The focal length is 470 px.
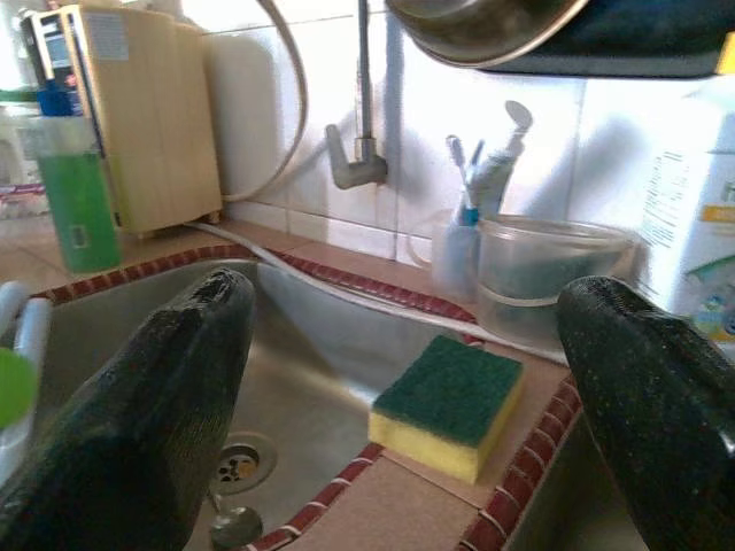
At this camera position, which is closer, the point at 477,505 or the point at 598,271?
the point at 477,505

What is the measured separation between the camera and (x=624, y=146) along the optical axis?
37.8 cm

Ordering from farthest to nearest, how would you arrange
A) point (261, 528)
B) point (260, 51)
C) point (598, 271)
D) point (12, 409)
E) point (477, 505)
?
1. point (260, 51)
2. point (261, 528)
3. point (598, 271)
4. point (477, 505)
5. point (12, 409)

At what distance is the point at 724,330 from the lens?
11.70 inches

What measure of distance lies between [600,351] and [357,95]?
460 mm

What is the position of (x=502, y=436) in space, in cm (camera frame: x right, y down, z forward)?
(8.0, 9.9, 27.5)

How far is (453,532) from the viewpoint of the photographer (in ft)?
0.720

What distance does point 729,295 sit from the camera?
11.39 inches

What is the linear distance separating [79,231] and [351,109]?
33.4 centimetres

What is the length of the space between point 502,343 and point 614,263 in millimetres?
101

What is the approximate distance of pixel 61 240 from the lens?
0.520 meters

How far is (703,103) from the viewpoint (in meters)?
0.276

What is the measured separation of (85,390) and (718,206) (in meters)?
0.328

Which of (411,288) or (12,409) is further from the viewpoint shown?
(411,288)

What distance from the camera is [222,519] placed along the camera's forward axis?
39.3 cm

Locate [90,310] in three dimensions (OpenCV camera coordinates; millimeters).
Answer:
(-300, 43, 498)

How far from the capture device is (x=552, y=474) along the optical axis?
28.0cm

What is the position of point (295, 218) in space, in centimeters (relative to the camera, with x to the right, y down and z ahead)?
(-10.0, -7.2, 64.4)

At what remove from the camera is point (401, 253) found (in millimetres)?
549

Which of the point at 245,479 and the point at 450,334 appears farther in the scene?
the point at 245,479

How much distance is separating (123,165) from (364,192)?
29.6 centimetres

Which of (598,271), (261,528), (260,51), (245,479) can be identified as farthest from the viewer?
(260,51)

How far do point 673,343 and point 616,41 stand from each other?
0.344 m
